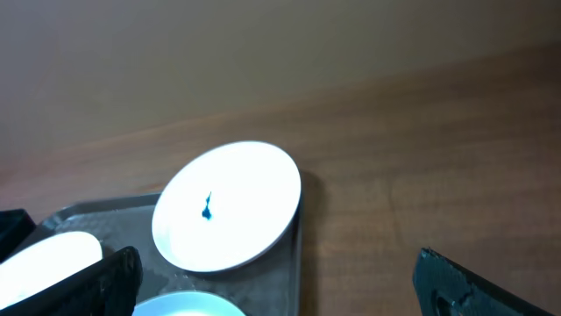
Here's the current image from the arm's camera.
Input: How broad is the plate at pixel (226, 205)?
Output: Roughly 17.9 centimetres.
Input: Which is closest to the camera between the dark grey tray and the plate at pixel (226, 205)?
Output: The dark grey tray, it seems.
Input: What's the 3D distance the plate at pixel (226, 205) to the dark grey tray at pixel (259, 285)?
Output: Roughly 11.3 centimetres in a straight line.
